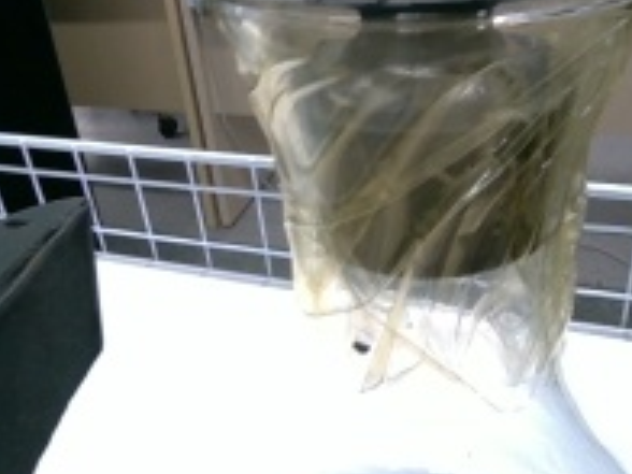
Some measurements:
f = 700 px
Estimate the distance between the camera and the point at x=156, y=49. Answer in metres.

1.638 m

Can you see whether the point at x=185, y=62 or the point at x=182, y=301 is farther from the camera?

The point at x=185, y=62

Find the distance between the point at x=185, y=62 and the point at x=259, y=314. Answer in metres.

1.468 m

